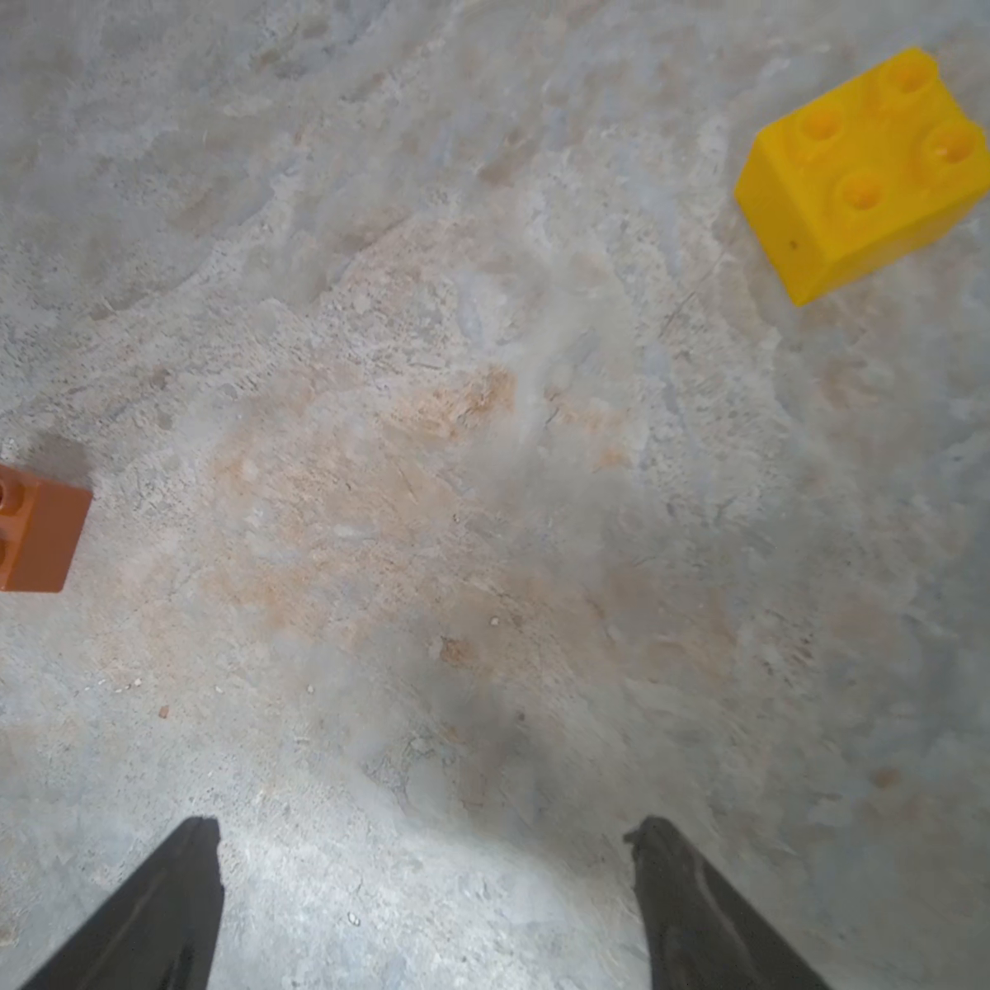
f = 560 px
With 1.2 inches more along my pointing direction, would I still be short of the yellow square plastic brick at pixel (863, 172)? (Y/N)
Y
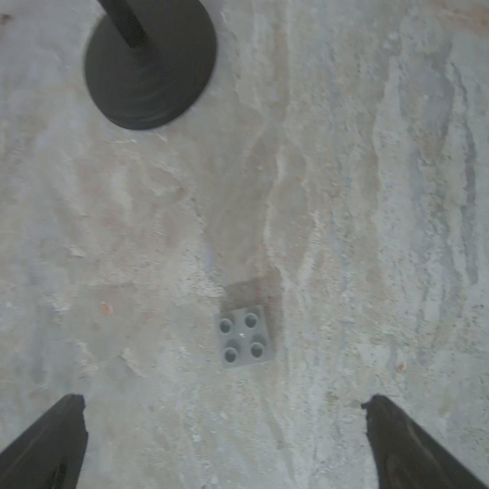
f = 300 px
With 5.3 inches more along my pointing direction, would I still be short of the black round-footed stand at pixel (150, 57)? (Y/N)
Y
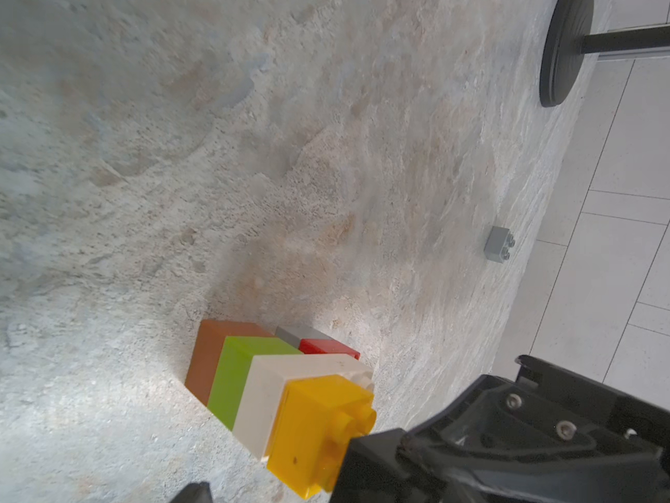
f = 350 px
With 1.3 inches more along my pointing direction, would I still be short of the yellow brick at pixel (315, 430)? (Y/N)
N
